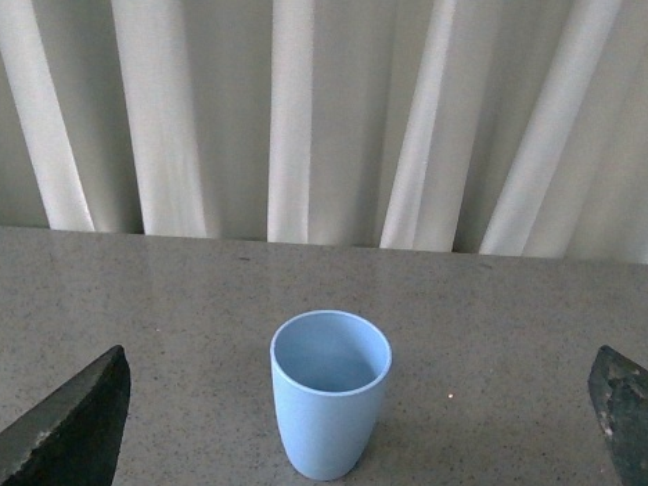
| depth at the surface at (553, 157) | 57.6 cm |
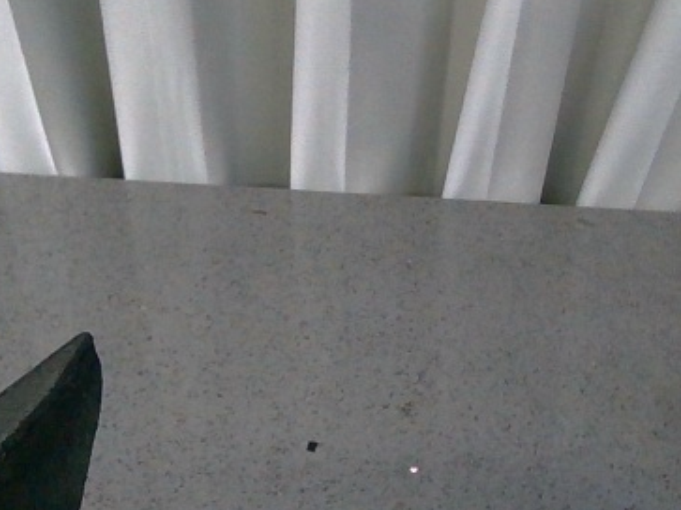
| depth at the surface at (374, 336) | 51.1 cm |
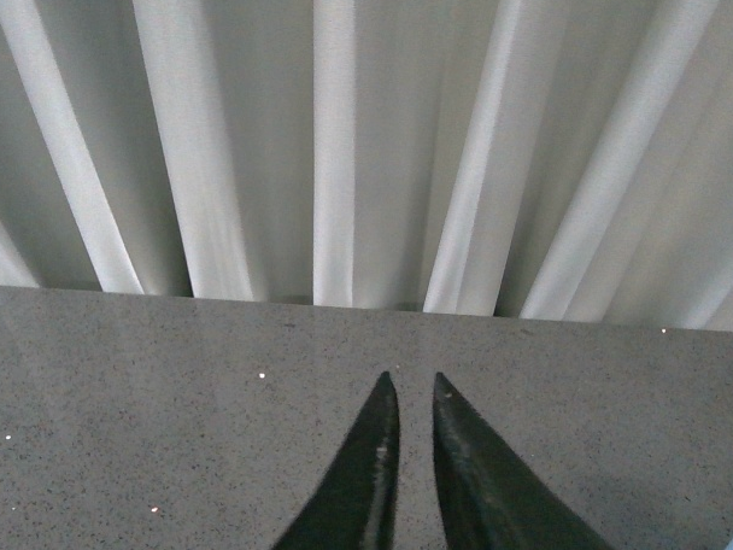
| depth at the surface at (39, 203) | 55.9 cm |
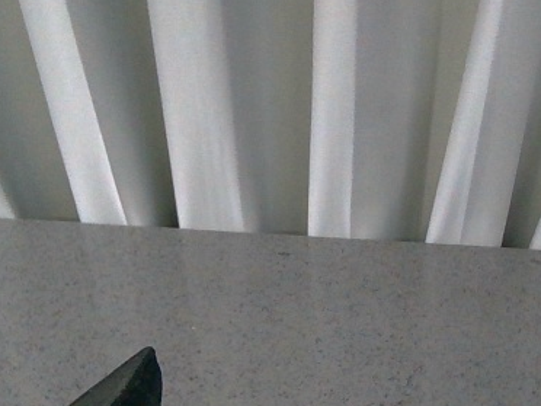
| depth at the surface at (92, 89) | 60.4 cm |
